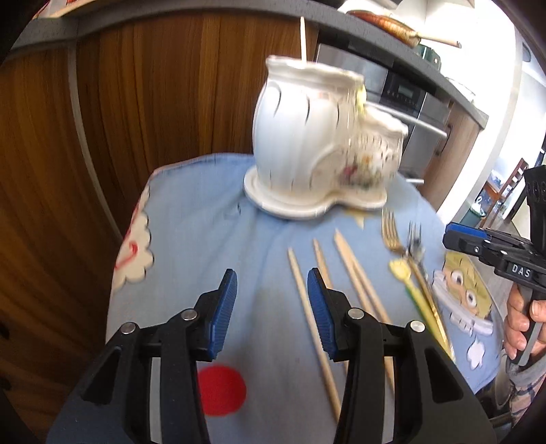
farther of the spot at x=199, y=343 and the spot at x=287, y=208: The spot at x=287, y=208
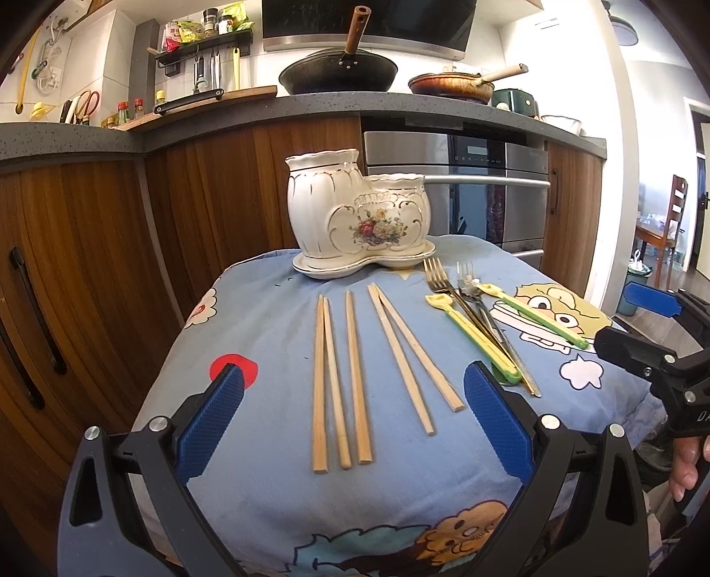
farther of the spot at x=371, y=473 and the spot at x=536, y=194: The spot at x=536, y=194
